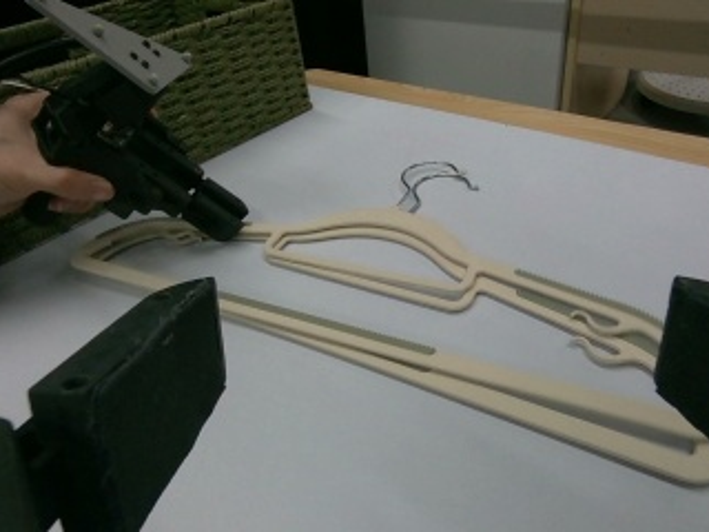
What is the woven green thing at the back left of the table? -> It looks like a woven basket.
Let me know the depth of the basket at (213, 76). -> 47.4cm
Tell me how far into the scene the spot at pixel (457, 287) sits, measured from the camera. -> 29.7cm
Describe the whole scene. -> Two cream hangers with metal hooks lie together on a white tabletop with a wooden edge. On the left, a hand holds a black device against the hangers, in front of a green woven basket. Two dark gripper fingers reach in from the left and right sides of the view.
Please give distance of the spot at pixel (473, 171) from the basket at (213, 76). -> 26.6cm
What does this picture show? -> It shows cream-coloured clothes hangers lying on a white surface, with a hand holding a black device beside them and dark gripper fingers in the foreground.
